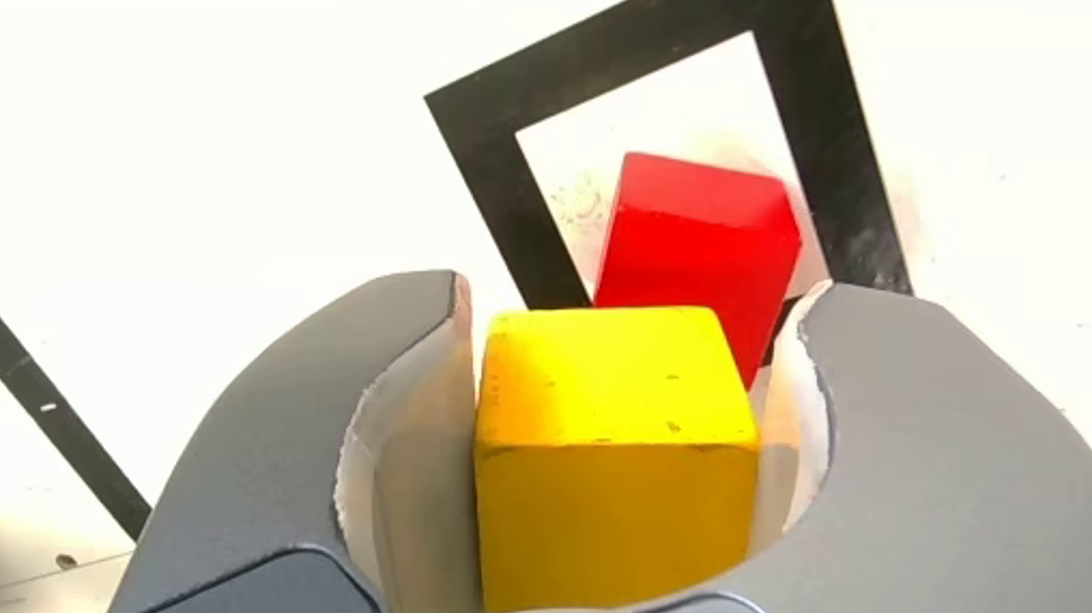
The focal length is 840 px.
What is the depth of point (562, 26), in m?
0.202
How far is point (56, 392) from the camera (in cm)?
29.7
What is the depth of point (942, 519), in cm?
6.6
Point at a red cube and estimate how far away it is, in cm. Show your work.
Position in the image: (699, 237)
Endpoints: (606, 243), (785, 288)
Size in the image = sqrt((785 - 606)^2 + (288 - 243)^2) = 185 px
Real size: about 4.0 cm
Depth = focal length * real size / size in the image = 840 * 4.0 / 185 = 18.2 cm
